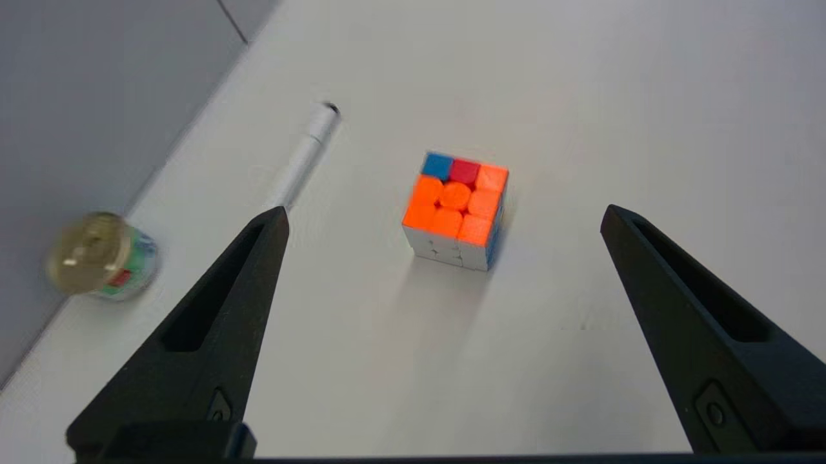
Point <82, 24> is 11.8 cm above the table.
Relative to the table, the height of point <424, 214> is 5.6 cm.
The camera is 29.2 cm above the table.
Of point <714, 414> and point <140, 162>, point <140, 162> is lower.
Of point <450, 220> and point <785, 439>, point <785, 439> is higher.
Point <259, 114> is 0.0 cm above the table.
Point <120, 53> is 8.8 cm above the table.
